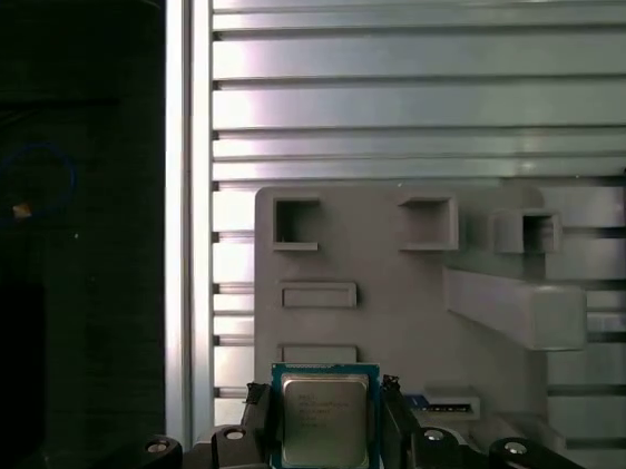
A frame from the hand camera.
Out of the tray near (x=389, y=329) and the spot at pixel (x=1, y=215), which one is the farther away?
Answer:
The spot at pixel (x=1, y=215).
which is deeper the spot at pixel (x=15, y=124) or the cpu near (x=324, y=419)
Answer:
The spot at pixel (x=15, y=124).
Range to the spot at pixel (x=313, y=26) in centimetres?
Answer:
34 centimeters.
